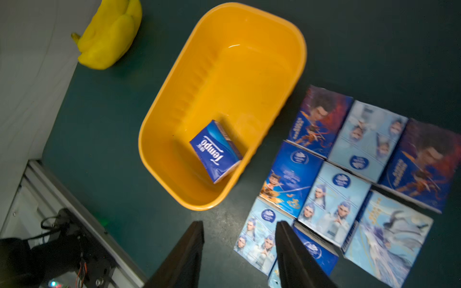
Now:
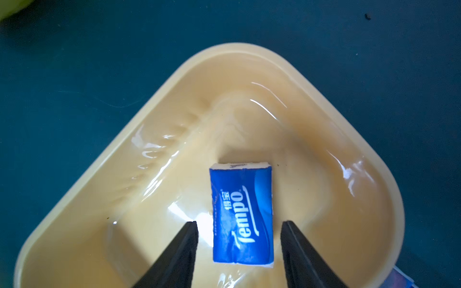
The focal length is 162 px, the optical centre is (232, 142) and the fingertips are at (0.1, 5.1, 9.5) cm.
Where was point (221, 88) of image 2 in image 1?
[220, 41]
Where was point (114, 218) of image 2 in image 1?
[176, 136]
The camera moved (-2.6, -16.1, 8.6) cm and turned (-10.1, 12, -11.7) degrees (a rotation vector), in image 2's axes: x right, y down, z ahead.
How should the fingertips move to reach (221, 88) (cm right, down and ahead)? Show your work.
In image 1: (220, 41)
Lens distortion: small, but non-square pixels can throw off triangulation
Depth by eye ≈ 14.7 cm
Right of the camera ≈ -1.0 cm
Down from the camera ≈ -4.6 cm
Offset = (right, down, depth) − fingertips = (-1.0, -4.6, 14.7) − (0.1, 5.1, 9.5) = (-1.1, -9.7, 5.2) cm
Between the fingers? no
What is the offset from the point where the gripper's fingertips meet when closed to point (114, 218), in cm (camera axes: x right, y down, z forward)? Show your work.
In image 1: (176, 136)
Lens distortion: small
With the camera's turn undone = (176, 136) rotated by (10.1, -12, 11.7) degrees = (138, 88)
Shift in y = 88 − 218 = -130 px
Pixels from centre = 88 − 142 = -54 px
Depth = (focal length × move down − pixels from centre × move ahead) ÷ shift = (162 × (-16.1) − (-54) × 8.6) ÷ (-130) = (-2608.2 − (-464.4)) ÷ (-130) = -2143.8 ÷ (-130) = 16.5 cm
Right of the camera ≈ -12.1 cm
Down from the camera ≈ 7.2 cm
Offset = (right, down, depth) − fingertips = (-12.1, 7.2, 16.5) − (0.1, 5.1, 9.5) = (-12.2, 2.1, 7.0) cm
Between the fingers? no
